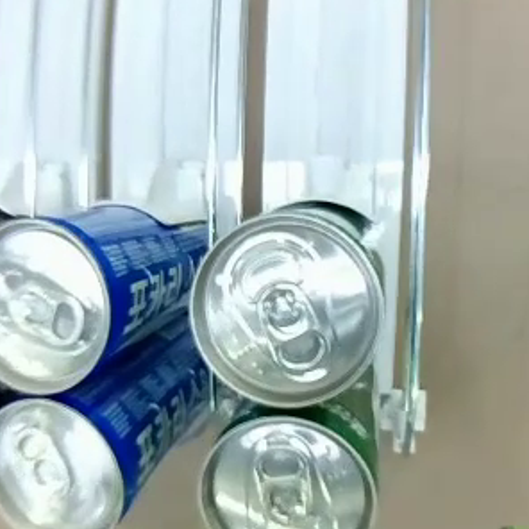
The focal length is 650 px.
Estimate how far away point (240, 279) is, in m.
0.162
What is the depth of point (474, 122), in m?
0.281
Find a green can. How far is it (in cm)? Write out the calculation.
Position in the image: (288, 485)
Edge pixels: (202, 473), (376, 473)
Apparent size = 376 − 202 = 174 px
True size ≈ 4.8 cm
Distance = focal length × true size ÷ apparent size = 650 × 4.8 ÷ 174 = 17.9 cm
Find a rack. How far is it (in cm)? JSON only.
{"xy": [134, 20], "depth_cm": 27.5}
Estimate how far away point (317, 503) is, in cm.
17.6
